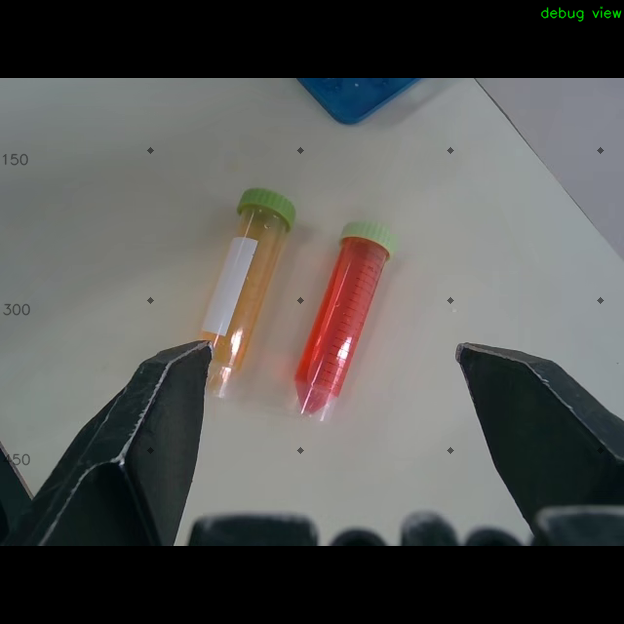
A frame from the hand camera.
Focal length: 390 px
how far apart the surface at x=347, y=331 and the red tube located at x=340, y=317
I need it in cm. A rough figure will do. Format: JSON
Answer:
{"result_cm": 1}
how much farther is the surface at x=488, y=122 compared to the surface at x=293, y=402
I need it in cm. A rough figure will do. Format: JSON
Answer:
{"result_cm": 7}
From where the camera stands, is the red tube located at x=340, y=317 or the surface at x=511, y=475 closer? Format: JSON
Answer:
{"result": "surface at x=511, y=475"}
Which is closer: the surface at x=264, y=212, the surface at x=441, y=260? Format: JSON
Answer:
{"result": "surface at x=264, y=212"}
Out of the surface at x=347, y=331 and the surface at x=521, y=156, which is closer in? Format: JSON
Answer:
{"result": "surface at x=347, y=331"}
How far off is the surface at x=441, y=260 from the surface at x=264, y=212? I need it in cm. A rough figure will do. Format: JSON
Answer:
{"result_cm": 13}
